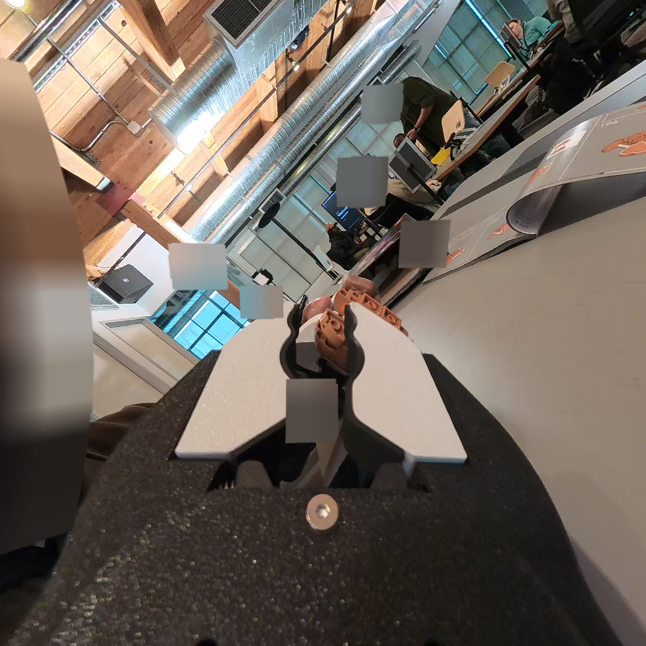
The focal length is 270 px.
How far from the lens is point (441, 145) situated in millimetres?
2835

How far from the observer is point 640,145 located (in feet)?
0.767

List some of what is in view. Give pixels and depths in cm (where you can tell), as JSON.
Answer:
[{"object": "open instruction booklet", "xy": [545, 195]}, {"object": "table", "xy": [524, 349], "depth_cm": 21.4}]

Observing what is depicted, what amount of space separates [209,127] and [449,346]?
317.2 centimetres

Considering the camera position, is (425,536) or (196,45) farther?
(196,45)

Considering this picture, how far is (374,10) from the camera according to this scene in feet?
14.832

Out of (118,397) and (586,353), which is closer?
(586,353)

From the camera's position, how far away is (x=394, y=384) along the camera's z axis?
0.082 meters

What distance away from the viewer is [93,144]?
104.02 inches

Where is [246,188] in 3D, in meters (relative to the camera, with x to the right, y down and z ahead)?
(-1.290, -2.260, 4.569)

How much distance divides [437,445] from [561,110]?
4519 millimetres

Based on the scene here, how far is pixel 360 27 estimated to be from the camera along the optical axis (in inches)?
183.59

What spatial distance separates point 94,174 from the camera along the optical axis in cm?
250.0

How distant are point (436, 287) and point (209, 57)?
2.959 meters

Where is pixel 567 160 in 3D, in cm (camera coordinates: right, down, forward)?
(24.8, -16.5, 27.5)

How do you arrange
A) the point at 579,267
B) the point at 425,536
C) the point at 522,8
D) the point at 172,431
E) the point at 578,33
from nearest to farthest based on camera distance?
the point at 425,536, the point at 172,431, the point at 579,267, the point at 578,33, the point at 522,8

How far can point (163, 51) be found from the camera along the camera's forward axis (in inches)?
87.65

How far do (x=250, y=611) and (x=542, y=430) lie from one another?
7.48 inches
